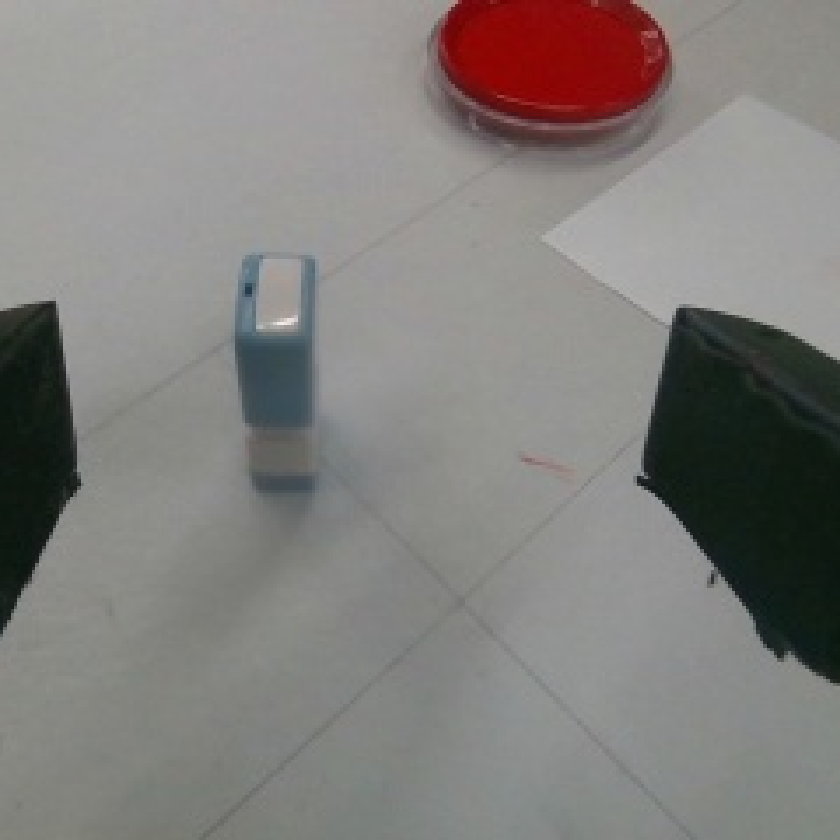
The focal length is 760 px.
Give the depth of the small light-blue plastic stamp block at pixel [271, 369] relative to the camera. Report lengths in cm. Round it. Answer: 14
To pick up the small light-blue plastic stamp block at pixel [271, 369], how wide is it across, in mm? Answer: 14
